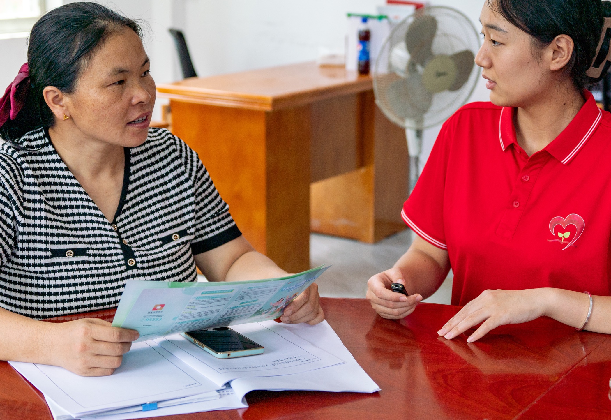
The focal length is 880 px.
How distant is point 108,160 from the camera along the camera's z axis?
1685 mm

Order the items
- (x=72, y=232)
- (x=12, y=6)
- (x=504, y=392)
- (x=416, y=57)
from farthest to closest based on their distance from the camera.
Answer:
(x=12, y=6)
(x=416, y=57)
(x=72, y=232)
(x=504, y=392)

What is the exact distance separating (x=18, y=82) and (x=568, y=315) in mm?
1070

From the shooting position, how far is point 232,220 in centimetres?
182

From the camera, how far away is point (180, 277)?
5.65 feet

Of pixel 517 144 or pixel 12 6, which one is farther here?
pixel 12 6

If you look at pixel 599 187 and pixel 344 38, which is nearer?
pixel 599 187

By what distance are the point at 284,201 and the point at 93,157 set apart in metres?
2.06

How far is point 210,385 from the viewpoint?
1232mm

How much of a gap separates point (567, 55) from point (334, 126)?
8.15ft

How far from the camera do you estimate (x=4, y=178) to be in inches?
60.0

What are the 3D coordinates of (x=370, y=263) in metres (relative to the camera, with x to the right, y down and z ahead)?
(0.31, 0.25, 4.16)

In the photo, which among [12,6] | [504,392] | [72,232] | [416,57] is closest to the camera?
[504,392]

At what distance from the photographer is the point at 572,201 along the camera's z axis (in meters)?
1.62

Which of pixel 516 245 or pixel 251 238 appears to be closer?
pixel 516 245

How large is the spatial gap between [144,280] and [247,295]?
0.30 m

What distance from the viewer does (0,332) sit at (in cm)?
131

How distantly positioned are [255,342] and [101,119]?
0.52 m

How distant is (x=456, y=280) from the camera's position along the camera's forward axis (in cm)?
178

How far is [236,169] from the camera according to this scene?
3.63 m

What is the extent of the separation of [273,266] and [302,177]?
2.08m

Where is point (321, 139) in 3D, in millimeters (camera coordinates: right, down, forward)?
(73, -321, 3998)

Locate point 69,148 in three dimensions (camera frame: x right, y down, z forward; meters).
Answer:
(-0.45, -0.12, 1.66)
